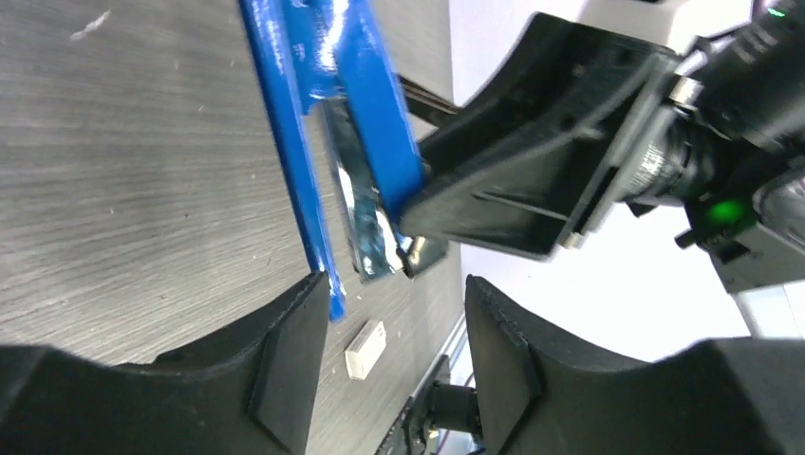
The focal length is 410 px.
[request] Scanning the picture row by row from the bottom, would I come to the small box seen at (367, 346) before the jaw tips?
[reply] Yes.
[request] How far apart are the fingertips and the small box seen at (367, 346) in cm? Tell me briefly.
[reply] Around 25.9 centimeters to the small box.
